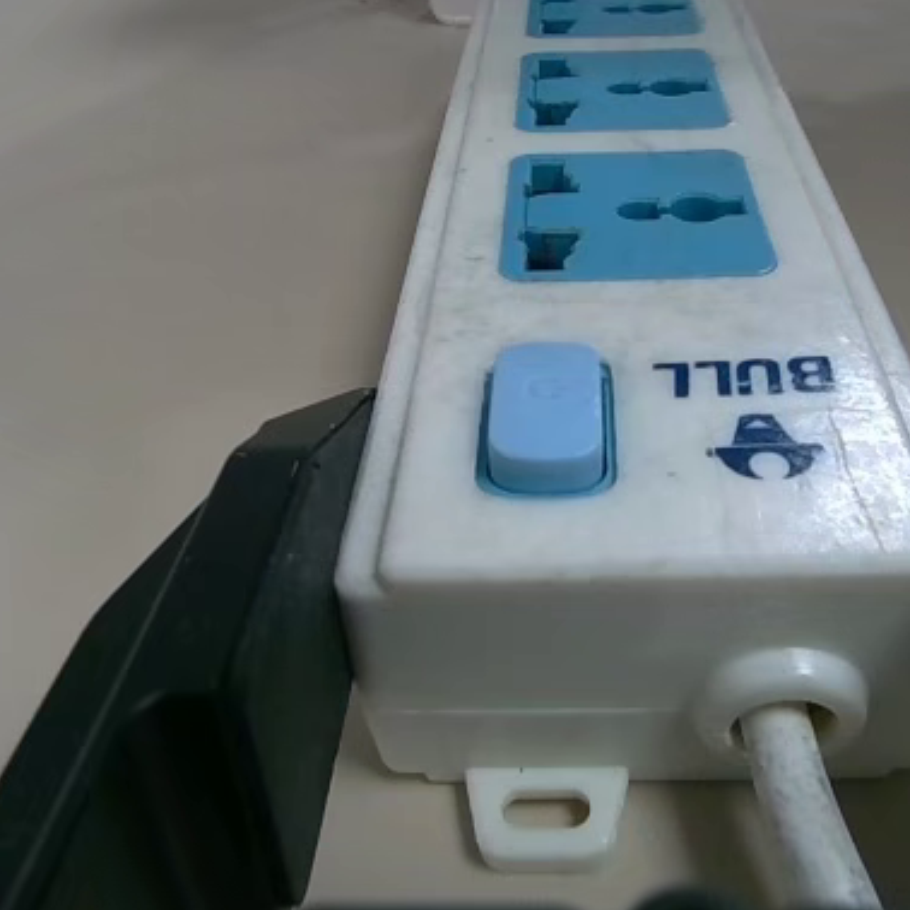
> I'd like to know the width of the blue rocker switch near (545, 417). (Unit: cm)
1.2 centimetres
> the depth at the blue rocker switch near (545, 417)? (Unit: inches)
3.4 inches
